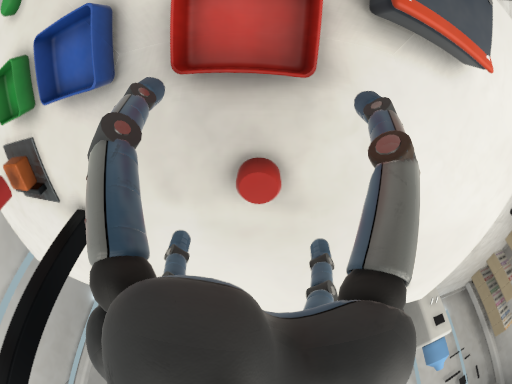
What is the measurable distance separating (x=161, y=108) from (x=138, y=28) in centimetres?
9.0

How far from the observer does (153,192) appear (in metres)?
0.244

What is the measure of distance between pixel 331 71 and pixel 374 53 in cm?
5.0

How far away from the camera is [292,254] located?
31.3cm

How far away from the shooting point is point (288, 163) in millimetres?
215

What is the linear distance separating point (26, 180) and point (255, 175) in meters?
0.421

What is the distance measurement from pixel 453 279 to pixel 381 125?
471.4cm

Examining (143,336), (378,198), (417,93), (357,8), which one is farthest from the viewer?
(417,93)

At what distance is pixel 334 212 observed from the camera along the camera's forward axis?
0.256 metres

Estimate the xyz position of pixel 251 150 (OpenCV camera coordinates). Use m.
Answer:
(-0.005, -0.043, 0.207)

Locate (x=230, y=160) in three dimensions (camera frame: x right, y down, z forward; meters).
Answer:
(-0.027, -0.034, 0.214)

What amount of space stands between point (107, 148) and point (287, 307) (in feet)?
1.725

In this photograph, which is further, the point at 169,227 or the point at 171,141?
the point at 169,227

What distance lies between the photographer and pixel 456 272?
7.022 ft

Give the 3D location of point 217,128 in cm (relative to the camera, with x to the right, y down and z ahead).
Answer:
(-3.8, -6.3, 19.3)

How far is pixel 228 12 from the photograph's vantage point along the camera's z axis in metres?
0.122

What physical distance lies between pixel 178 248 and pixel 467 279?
593.6cm

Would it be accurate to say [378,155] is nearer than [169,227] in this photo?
Yes

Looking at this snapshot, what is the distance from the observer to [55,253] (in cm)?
19.0

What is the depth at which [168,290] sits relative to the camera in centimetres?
3.1

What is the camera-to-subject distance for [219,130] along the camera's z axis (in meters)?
0.194

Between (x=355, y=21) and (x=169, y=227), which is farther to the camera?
(x=169, y=227)

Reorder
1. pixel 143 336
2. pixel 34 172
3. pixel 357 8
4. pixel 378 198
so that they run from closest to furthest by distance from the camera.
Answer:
pixel 143 336 → pixel 378 198 → pixel 357 8 → pixel 34 172
